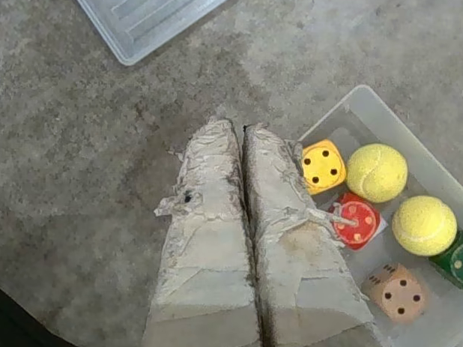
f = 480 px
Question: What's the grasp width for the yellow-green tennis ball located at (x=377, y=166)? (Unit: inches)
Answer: 2.5 inches.

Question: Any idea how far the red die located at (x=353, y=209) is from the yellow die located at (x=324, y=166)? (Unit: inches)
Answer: 2.2 inches.

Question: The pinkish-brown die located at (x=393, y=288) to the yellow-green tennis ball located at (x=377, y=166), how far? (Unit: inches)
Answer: 5.1 inches.

